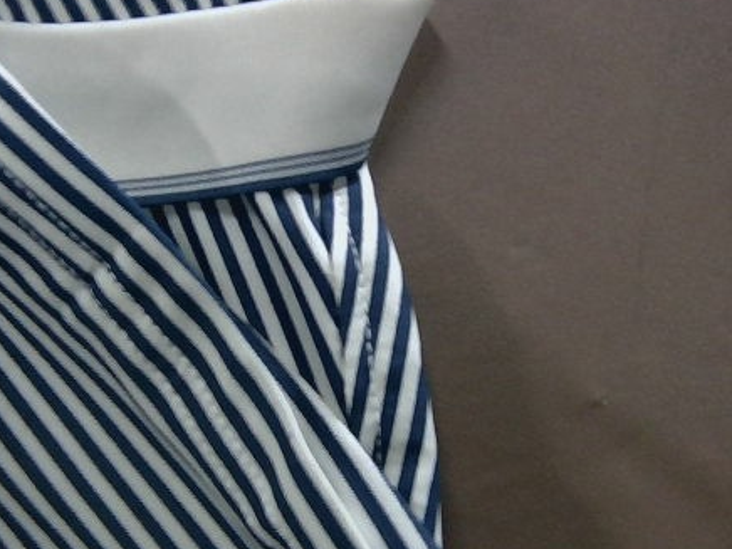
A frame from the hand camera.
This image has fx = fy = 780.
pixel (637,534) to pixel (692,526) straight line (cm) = 1.1
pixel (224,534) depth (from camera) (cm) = 16.1
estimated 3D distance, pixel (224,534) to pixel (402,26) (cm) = 11.5
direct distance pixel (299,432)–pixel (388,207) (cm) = 5.4
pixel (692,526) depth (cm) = 16.6
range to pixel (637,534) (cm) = 16.6
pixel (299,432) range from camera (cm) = 15.6
